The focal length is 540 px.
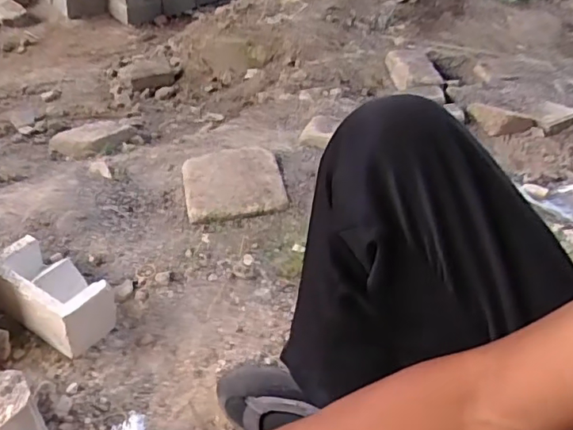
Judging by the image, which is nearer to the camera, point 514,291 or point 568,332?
point 568,332

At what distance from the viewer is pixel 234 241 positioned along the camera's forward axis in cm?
102.8

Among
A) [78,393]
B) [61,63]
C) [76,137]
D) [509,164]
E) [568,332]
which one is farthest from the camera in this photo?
[61,63]

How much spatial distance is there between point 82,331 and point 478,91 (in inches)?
47.34

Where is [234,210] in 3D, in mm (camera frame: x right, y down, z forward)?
(-105, -8, 1061)

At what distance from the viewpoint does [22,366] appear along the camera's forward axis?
2.668ft

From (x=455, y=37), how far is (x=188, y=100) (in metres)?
0.911

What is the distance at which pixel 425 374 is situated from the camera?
414mm

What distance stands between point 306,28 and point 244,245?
42.08 inches

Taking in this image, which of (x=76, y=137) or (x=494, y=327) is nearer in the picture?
(x=494, y=327)

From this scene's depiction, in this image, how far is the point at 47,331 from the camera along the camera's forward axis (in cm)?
82.1

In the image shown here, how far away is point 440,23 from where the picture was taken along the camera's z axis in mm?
1950

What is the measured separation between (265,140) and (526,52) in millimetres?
966

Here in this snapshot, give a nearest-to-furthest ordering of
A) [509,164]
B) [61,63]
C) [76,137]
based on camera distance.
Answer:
[509,164]
[76,137]
[61,63]

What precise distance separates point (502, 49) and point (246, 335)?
4.531ft

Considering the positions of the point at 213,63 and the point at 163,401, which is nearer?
the point at 163,401

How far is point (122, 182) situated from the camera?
3.962 feet

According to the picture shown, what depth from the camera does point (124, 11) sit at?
8.079 feet

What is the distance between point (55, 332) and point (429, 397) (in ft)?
2.040

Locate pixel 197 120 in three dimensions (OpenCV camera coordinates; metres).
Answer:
(-0.296, -0.305, 1.765)

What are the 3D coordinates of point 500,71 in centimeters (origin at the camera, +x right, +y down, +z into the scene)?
(59.0, -39.8, 163.3)

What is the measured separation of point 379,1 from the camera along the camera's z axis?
2.023 meters

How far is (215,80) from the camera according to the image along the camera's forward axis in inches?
77.34
